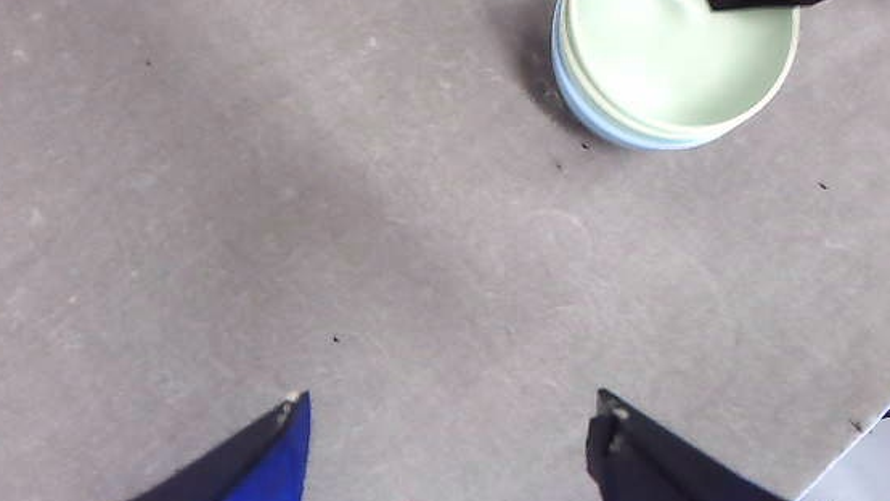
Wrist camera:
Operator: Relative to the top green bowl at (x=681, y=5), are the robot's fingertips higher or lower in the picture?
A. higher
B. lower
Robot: B.
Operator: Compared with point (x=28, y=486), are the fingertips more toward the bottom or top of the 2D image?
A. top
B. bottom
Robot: A.
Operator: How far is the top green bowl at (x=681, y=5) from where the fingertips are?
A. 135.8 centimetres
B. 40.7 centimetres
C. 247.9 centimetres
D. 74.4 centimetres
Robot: B.
